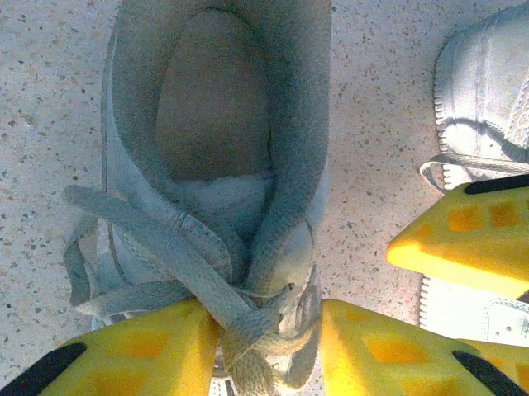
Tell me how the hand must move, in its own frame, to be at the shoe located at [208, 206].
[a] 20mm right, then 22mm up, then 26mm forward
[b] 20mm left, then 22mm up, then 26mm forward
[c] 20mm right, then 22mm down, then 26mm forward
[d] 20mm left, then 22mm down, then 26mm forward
[b]
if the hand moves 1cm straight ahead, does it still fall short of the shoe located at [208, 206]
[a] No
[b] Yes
[b]
